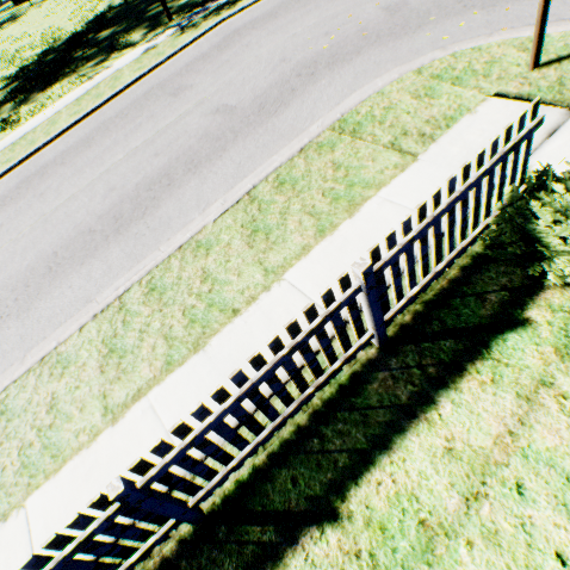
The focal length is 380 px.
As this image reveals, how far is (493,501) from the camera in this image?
10.0 feet

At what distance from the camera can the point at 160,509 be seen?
3.02m

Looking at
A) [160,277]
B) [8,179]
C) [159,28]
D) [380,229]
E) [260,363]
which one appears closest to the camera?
[260,363]

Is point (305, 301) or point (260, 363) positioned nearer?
point (260, 363)

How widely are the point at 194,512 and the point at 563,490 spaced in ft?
9.70

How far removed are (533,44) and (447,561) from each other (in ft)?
21.3

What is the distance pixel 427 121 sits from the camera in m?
6.04

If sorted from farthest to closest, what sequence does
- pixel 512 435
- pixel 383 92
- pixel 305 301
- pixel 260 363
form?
pixel 383 92
pixel 305 301
pixel 512 435
pixel 260 363

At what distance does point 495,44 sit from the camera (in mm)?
6708

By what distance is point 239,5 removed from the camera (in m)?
13.4

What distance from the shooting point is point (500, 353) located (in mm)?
3723

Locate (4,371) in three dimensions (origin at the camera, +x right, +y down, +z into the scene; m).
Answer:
(-4.50, 1.39, 5.76)

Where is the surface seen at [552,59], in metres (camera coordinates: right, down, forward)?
(3.92, -3.32, 5.99)

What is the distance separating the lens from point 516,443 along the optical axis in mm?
3250

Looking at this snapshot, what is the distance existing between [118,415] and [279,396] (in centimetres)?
225

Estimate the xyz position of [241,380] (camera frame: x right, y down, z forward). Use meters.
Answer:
(-0.35, 0.76, 3.00)

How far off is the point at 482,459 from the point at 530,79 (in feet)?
18.0

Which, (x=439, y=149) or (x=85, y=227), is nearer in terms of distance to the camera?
(x=439, y=149)

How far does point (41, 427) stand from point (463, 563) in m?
4.82

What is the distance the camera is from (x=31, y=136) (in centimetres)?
1243

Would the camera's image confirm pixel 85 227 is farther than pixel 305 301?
Yes

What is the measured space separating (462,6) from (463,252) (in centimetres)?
670

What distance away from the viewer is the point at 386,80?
7.30 metres
